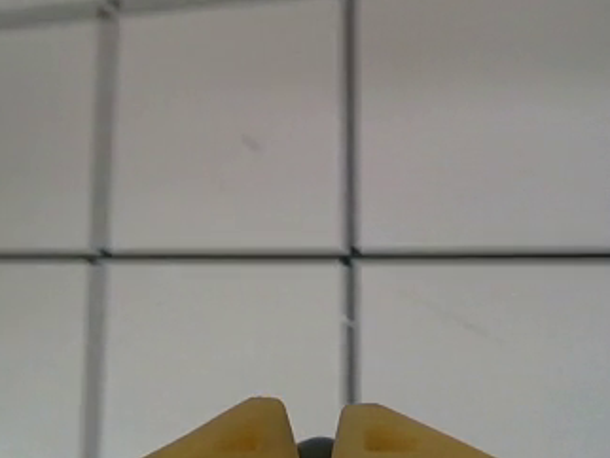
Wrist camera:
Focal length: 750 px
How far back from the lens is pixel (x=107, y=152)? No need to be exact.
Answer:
292 millimetres.
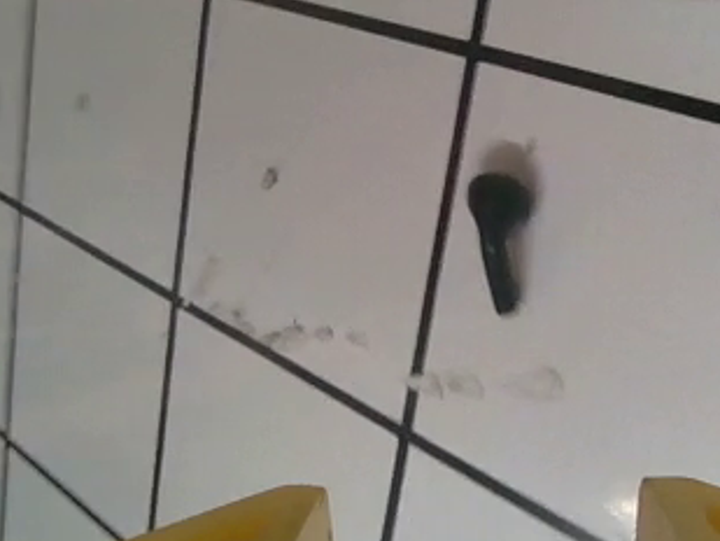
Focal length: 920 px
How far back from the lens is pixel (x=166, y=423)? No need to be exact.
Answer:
319 millimetres.
